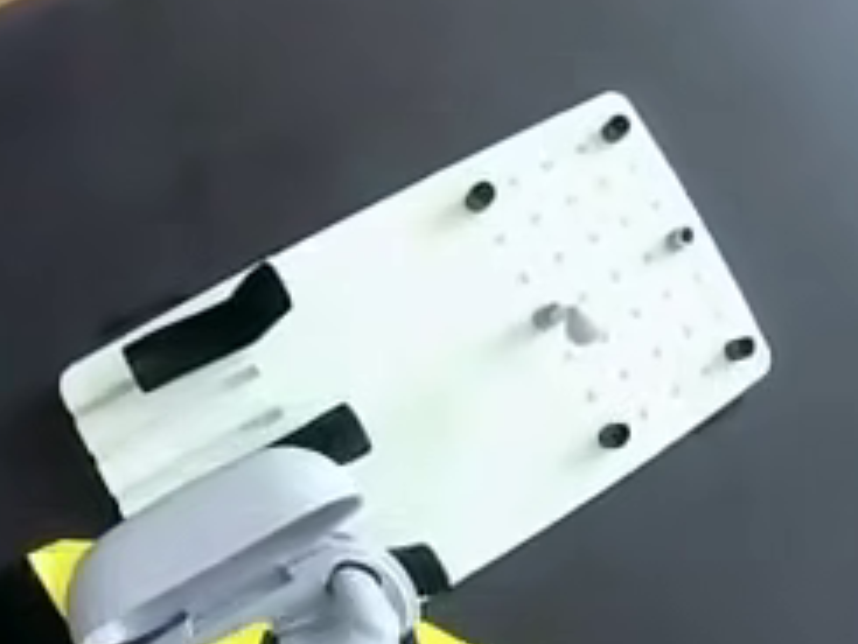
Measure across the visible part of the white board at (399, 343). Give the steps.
True size ≈ 15.8 cm
Endpoints: (334, 226), (513, 547)
Size in pixels = √((513 - 334)² + (547 - 226)²) = 368 px
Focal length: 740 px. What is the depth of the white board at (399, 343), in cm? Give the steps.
Depth = focal length × true size / size in pixels = 740 × 15.8 / 368 = 31.8 cm
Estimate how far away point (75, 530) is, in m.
0.299
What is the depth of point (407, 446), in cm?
30.9
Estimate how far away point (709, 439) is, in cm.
32.7
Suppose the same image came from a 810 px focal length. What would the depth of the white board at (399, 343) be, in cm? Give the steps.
Depth = focal length × true size / size in pixels = 810 × 15.8 / 368 = 34.8 cm
